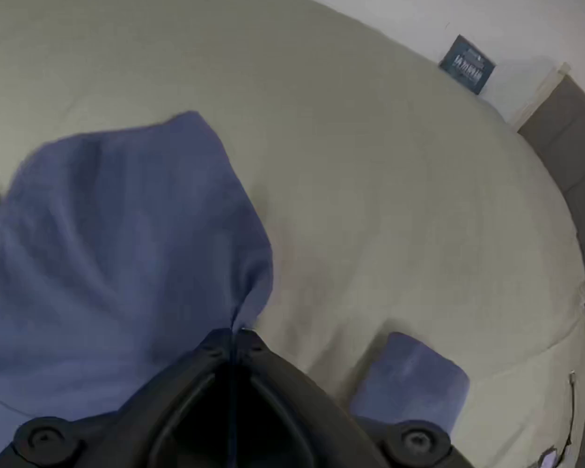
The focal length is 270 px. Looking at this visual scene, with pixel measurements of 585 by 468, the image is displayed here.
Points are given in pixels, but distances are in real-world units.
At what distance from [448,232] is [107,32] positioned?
397 millimetres

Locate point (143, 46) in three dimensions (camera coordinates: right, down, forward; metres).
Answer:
(-0.135, -0.182, 0.183)

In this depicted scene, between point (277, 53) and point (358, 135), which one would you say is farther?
point (277, 53)

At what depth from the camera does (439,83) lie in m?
0.483

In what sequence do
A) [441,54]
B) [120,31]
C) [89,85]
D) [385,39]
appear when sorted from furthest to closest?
[441,54], [385,39], [120,31], [89,85]

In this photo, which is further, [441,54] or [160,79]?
[441,54]

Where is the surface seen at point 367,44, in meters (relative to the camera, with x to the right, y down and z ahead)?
(0.157, -0.342, 0.405)

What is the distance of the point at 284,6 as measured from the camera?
37.4 centimetres

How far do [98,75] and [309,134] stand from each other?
184 millimetres

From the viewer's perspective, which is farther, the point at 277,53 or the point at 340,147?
the point at 277,53

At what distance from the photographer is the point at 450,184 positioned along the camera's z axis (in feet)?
0.852

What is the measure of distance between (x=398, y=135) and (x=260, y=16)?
268 millimetres

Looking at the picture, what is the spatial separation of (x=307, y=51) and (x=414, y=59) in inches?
16.90

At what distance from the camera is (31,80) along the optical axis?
0.122 m

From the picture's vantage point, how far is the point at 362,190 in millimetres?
199

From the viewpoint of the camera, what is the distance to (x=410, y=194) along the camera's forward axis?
22.0cm

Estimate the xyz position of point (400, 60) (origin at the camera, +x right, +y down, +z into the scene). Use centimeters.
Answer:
(23.8, -34.0, 44.3)

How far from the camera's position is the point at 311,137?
0.202m

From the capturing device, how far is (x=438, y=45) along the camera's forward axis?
60.7 cm

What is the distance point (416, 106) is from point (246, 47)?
0.241 metres

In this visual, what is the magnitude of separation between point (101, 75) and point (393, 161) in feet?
0.873

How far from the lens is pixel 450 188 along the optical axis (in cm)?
25.5

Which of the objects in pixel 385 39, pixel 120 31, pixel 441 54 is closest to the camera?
pixel 120 31
